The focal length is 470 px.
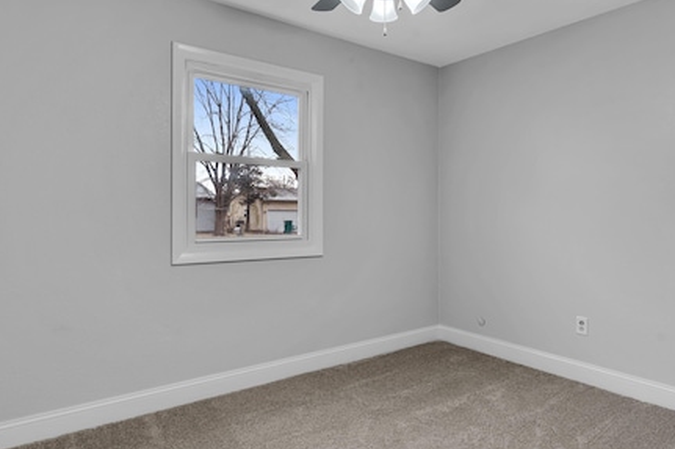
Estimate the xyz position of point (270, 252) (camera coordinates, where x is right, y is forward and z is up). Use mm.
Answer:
(-454, 3207, -190)

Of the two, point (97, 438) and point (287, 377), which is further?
point (287, 377)

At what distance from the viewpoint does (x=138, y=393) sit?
2719 mm

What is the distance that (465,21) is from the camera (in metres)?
3.10

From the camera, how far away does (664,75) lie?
2.68m

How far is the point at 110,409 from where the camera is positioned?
8.59ft

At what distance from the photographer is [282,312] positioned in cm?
327

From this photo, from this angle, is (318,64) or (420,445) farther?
(318,64)

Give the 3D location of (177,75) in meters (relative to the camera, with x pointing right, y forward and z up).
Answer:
(-0.95, 2.79, 0.89)

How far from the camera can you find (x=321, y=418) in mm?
2648

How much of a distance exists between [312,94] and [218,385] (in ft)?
6.80

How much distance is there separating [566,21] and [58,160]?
3239mm

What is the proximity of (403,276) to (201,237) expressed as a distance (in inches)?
68.9

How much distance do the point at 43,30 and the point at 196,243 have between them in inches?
53.8

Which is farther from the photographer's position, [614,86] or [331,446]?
[614,86]

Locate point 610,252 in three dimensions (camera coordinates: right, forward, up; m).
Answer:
(1.79, 2.99, -0.18)

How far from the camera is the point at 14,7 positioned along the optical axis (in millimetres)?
2327

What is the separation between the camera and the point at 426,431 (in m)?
2.48

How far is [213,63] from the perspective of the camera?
9.60 feet

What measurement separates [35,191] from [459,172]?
3.03 m

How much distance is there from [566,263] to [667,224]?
0.70 meters
